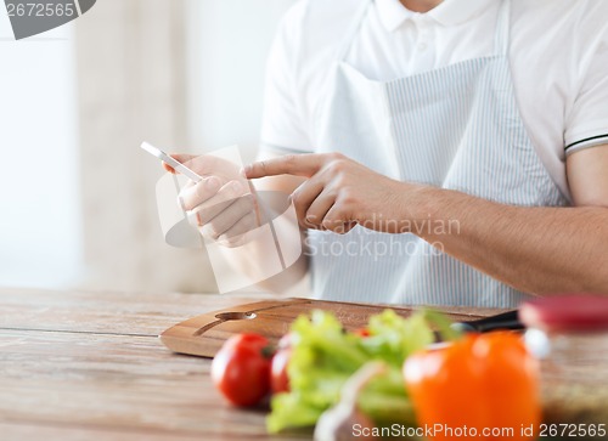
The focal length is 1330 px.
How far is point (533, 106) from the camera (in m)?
1.685
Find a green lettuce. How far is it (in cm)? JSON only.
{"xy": [342, 362], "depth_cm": 110.9}
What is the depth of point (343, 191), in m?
1.565
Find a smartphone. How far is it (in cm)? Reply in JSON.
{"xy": [172, 162], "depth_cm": 153.8}
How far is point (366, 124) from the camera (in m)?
1.805
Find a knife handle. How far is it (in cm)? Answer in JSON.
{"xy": [491, 323], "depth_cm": 135.2}
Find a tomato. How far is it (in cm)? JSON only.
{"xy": [243, 369], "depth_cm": 119.6}
